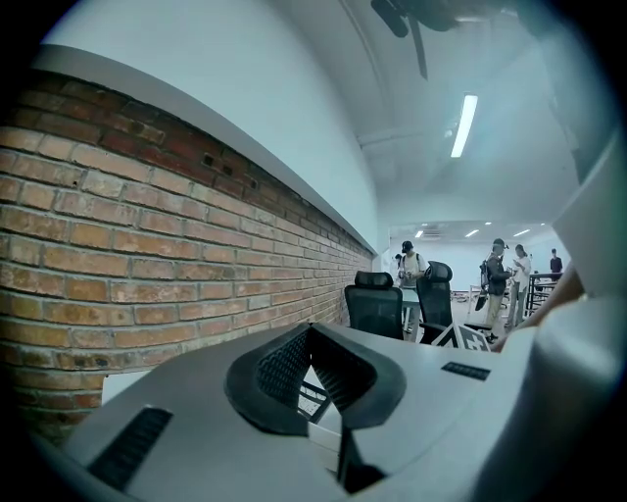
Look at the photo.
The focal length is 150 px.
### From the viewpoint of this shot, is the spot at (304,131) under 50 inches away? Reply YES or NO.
YES.

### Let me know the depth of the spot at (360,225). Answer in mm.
About 1445 millimetres.

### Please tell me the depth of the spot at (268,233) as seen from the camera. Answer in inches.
About 23.8 inches.

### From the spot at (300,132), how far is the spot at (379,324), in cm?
About 135.3 centimetres.

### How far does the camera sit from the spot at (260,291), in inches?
About 21.8 inches.

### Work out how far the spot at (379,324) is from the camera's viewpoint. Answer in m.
About 1.054 metres.

